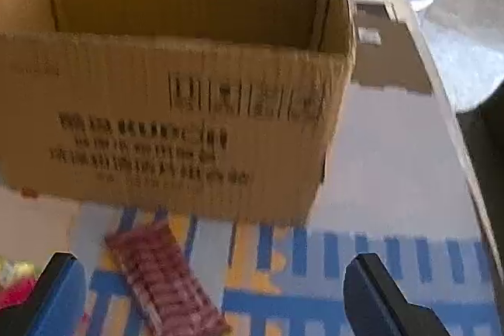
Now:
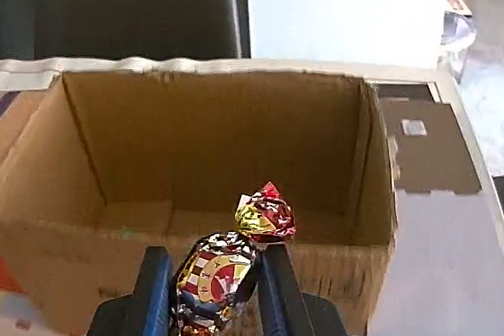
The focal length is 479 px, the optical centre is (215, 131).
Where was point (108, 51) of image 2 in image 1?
out of view
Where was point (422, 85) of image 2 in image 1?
[379, 5]
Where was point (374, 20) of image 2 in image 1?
out of view
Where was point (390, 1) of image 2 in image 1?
out of view
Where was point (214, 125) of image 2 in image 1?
out of view
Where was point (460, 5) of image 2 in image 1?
out of view
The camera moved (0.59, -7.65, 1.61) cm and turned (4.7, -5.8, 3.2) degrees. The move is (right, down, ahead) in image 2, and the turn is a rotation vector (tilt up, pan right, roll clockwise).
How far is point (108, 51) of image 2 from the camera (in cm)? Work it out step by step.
Same point in image 1: out of view, so can't triangulate
Estimated depth ≈ 80.0 cm
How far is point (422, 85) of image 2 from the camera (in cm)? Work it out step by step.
Same point in image 1: (379, 5)
Lens distortion: too large to triangulate
Estimated depth ≈ 58.0 cm
